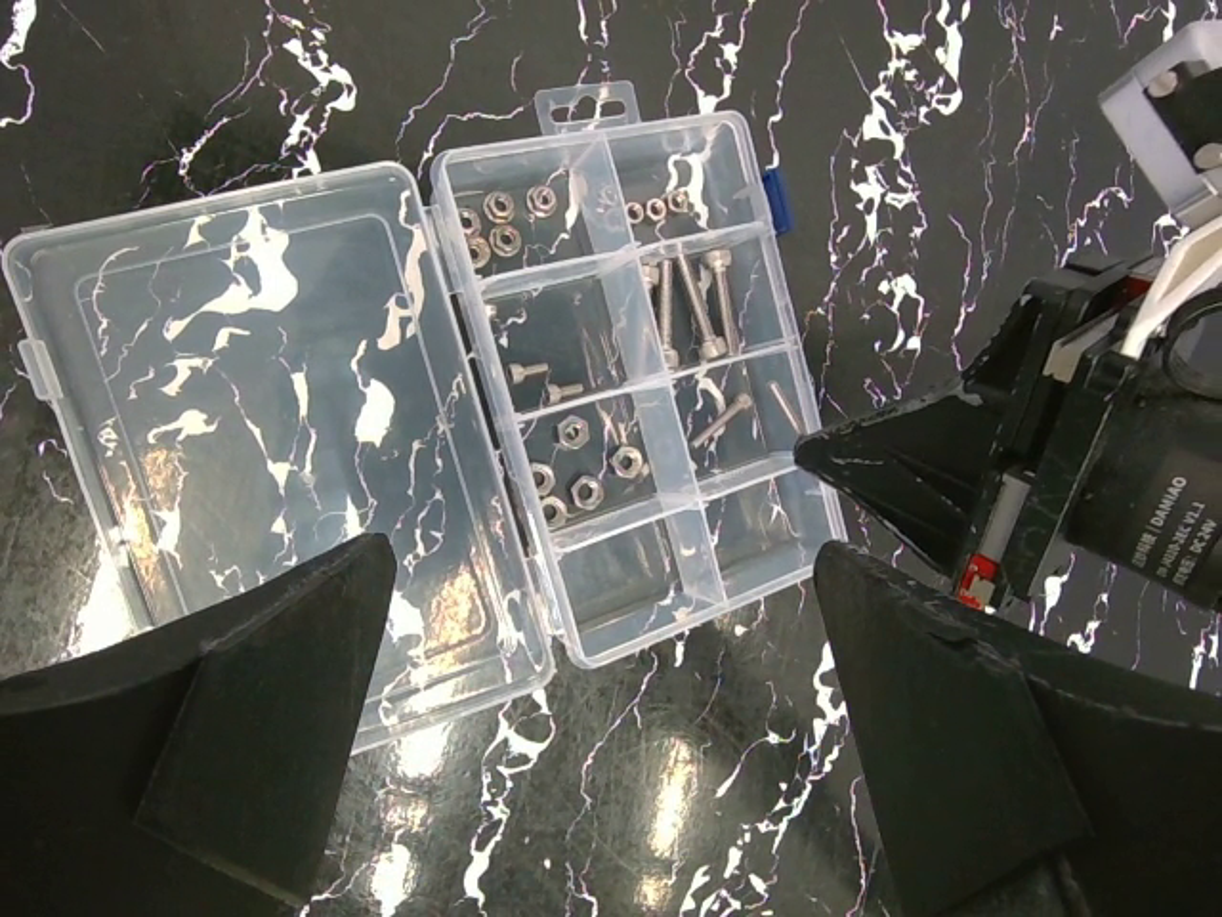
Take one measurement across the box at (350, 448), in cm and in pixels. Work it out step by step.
Actual size ≈ 27.7 cm
Edge pixels: (93, 519), (795, 327)
Size in the image = √((795 − 93)² + (519 − 327)²) = 728 px
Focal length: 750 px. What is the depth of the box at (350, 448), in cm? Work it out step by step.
Depth = focal length × actual size ÷ size in the image = 750 × 27.7 ÷ 728 = 28.5 cm
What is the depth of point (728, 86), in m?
0.348
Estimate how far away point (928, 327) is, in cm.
39.3
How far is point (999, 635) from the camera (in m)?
0.096
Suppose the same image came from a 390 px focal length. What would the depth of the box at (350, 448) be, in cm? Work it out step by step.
Depth = focal length × actual size ÷ size in the image = 390 × 27.7 ÷ 728 = 14.8 cm
